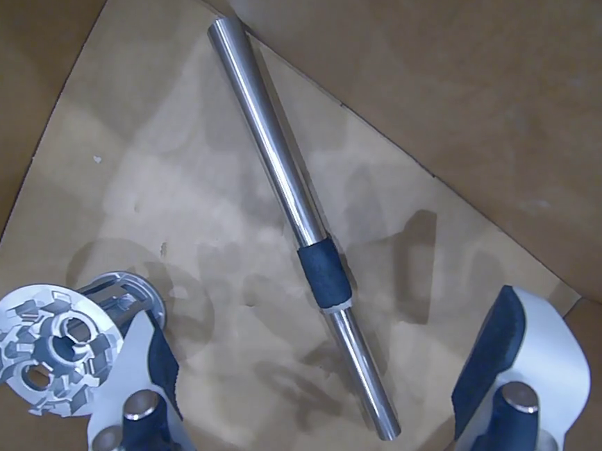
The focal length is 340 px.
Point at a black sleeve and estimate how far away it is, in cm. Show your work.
Pixel: (323, 276)
Edges: (315, 243), (338, 308)
Size in pixels = √((338 − 315)² + (308 − 243)²) = 69 px
True size ≈ 3.5 cm
Depth = focal length × true size / size in pixels = 340 × 3.5 / 69 = 17.2 cm
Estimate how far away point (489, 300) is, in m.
0.193
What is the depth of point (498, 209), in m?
0.154
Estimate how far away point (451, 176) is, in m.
0.156
